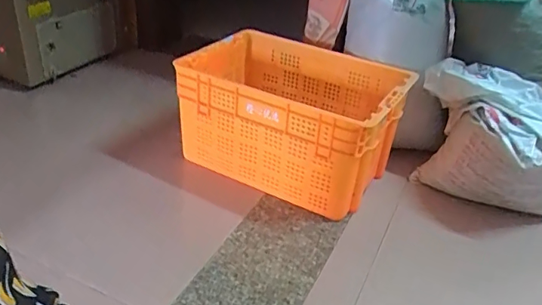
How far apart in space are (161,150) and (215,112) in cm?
41.8

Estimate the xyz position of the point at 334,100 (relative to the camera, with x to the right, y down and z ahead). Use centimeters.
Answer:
(21.0, -17.3, 162.6)

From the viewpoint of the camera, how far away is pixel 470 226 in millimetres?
1462

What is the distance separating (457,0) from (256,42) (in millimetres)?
665

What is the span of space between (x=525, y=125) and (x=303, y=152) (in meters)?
0.629

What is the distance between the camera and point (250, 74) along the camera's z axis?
171.2 cm

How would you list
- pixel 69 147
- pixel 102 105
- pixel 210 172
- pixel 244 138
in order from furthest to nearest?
pixel 102 105, pixel 69 147, pixel 210 172, pixel 244 138

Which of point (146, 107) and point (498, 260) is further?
point (146, 107)

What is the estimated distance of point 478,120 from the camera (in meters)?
1.374

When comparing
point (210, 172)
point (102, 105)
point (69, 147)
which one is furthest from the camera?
point (102, 105)

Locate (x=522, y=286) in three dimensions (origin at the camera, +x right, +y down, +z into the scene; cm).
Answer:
(72.9, 38.8, 142.9)

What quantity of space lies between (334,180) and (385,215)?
1.519ft

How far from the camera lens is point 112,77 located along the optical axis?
201.6cm

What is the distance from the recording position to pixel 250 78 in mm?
1719

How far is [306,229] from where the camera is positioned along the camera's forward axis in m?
1.315

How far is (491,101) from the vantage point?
4.680ft

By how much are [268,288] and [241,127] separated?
441 millimetres

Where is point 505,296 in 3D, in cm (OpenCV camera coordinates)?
(69.1, 42.4, 145.3)

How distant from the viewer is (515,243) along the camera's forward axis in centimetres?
141.4

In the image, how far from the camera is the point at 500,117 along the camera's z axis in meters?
1.410

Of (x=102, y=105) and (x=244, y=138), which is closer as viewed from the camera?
(x=244, y=138)

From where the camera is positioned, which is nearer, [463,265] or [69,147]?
[463,265]

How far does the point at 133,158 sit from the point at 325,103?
2.308 feet
